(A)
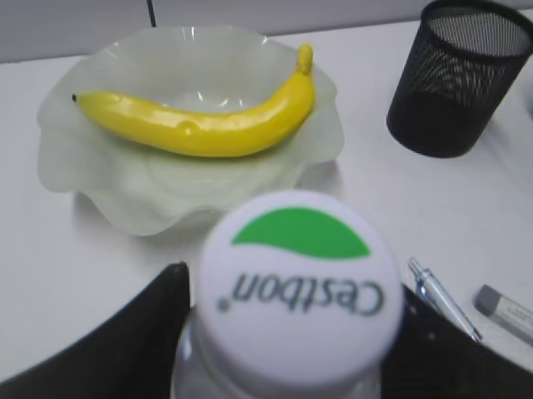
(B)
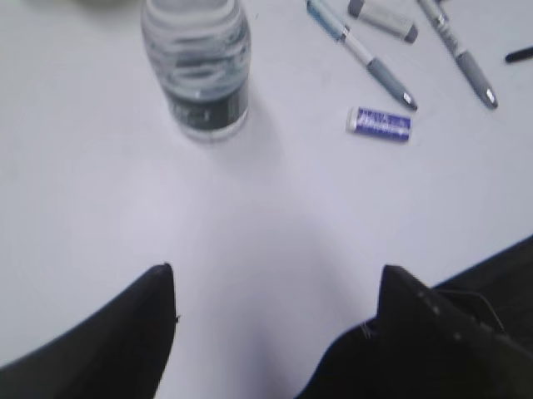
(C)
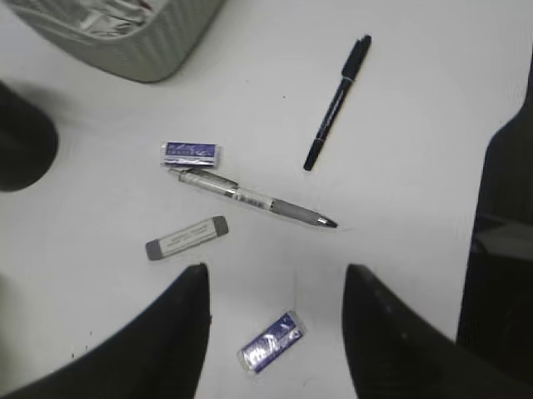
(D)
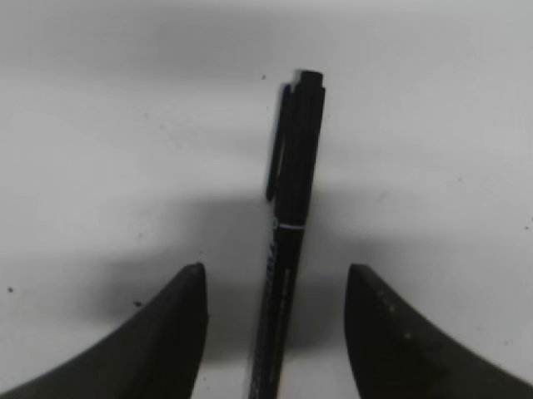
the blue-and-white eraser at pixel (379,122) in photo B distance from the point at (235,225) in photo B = 14 cm
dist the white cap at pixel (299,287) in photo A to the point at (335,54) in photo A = 39 cm
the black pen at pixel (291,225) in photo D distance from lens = 13 cm
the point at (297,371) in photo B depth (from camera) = 27 cm
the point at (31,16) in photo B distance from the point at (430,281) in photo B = 37 cm
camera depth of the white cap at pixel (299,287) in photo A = 7 cm
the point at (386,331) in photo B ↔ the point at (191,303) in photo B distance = 19 cm
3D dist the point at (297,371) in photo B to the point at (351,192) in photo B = 13 cm
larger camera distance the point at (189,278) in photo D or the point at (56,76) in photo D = the point at (56,76) in photo D
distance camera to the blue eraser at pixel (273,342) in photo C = 30 cm
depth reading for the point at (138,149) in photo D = 13 cm
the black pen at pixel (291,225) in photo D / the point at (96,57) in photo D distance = 8 cm
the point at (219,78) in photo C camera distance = 38 cm
